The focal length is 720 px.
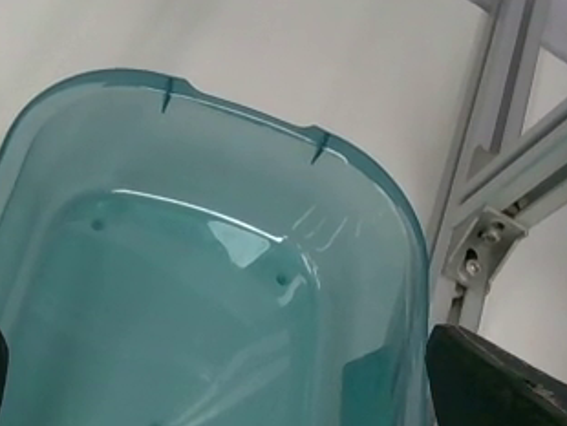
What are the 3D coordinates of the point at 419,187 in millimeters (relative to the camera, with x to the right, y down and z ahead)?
(106, -19, 572)

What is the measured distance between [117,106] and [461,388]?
0.32 meters

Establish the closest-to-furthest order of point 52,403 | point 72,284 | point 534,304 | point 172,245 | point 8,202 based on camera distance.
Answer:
point 8,202 → point 52,403 → point 72,284 → point 172,245 → point 534,304

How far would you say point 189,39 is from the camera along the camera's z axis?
1.802 feet

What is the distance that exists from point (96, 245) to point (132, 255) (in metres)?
0.02

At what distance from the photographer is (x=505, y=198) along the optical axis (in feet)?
1.56

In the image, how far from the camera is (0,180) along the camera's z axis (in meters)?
0.36

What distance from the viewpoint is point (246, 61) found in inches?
22.12

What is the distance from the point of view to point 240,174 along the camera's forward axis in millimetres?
460

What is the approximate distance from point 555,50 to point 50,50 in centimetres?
51.0

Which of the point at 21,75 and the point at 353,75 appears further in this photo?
the point at 353,75

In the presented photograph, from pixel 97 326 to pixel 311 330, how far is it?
5.54 inches

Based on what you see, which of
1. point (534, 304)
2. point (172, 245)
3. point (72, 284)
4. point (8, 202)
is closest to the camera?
point (8, 202)

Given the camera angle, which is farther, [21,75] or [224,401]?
[21,75]

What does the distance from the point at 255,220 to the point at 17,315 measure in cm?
16.5

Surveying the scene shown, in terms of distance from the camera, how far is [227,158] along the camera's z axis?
452 mm

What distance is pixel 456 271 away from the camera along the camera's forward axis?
493 mm

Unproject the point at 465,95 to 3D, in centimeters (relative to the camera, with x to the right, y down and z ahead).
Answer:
(15.8, -10.2, 64.3)

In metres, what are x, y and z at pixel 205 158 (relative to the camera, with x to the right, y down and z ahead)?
(-0.049, -0.034, 0.452)

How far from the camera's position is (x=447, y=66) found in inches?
25.61

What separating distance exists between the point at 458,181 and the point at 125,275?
259 mm

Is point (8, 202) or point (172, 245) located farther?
point (172, 245)

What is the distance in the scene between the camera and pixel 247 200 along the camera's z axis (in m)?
0.47
